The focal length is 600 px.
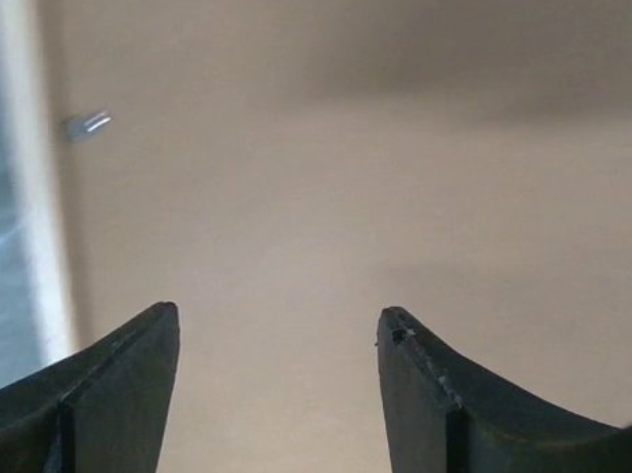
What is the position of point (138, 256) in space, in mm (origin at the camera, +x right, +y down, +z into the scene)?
(-75, 8, 249)

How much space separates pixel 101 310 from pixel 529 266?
18.1 centimetres

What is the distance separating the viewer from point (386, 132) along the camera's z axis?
0.714ft

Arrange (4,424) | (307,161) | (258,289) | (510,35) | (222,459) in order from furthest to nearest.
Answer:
(222,459) → (258,289) → (307,161) → (510,35) → (4,424)

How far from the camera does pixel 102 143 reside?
23.7 centimetres

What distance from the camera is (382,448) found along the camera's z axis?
0.268 m

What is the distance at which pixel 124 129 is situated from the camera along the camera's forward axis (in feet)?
0.766

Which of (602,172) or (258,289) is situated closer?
(602,172)

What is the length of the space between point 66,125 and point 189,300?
0.286 ft

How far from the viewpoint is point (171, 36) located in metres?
0.220

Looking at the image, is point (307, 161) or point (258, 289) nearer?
point (307, 161)

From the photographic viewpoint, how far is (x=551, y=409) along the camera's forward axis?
0.081 metres

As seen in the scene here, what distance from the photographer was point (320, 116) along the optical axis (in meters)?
0.219

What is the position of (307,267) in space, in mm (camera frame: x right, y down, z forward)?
(-3, 12, 240)

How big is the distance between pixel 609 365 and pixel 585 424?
0.184 metres

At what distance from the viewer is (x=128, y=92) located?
0.229 meters

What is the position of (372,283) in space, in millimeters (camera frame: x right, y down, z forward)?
(22, 19, 239)

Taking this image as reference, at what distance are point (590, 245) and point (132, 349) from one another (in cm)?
17.9

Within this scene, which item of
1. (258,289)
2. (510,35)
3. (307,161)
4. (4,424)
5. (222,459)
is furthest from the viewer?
(222,459)

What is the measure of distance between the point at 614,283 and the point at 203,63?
0.175 metres

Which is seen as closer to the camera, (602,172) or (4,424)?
(4,424)

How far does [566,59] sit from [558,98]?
0.013m

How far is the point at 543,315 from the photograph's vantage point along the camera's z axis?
23.6cm
